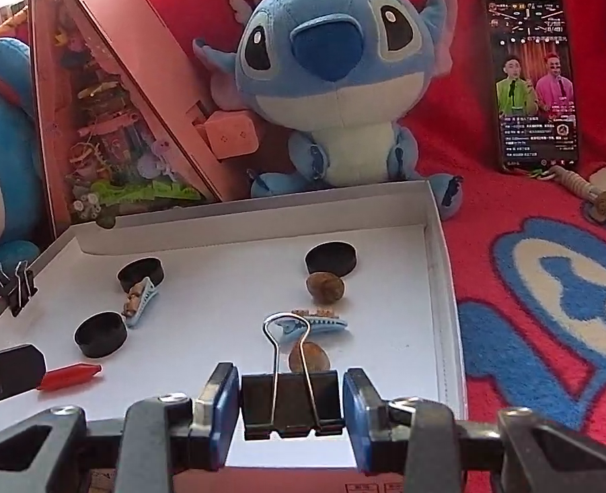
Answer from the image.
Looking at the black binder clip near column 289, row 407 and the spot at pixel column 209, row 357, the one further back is the spot at pixel column 209, row 357.
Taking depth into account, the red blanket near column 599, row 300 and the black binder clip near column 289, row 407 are 20.7 cm apart.
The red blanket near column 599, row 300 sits 24.8 cm from the camera.
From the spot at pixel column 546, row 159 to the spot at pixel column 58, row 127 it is 41.5 cm.
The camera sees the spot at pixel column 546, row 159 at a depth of 39.9 cm.
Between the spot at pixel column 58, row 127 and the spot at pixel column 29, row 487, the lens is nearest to the spot at pixel column 29, row 487.
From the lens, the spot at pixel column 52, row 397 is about 26.3 cm away.
